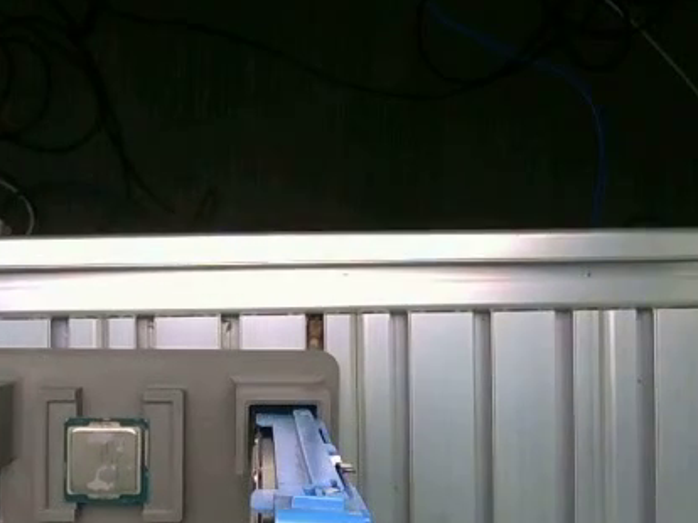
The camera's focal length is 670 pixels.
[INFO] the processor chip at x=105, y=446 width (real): 3 centimetres
